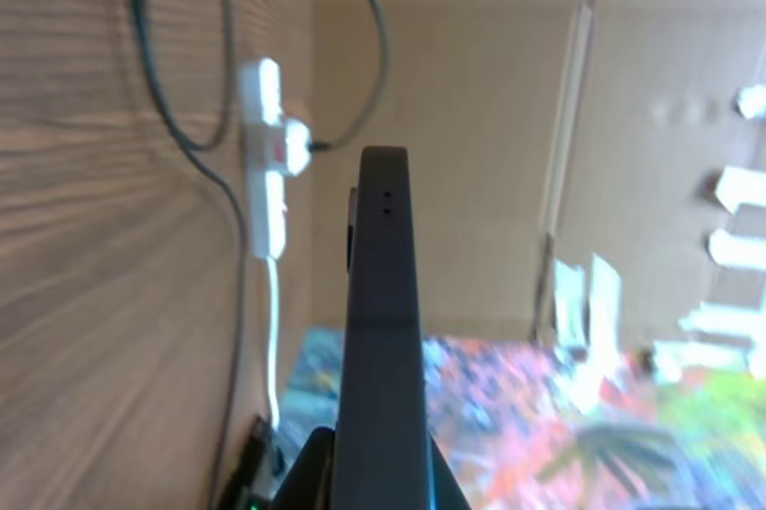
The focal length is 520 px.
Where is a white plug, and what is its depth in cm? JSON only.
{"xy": [277, 135], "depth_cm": 50.6}
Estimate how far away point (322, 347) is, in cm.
108.6
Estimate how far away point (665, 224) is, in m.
0.942
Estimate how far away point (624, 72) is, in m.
0.861
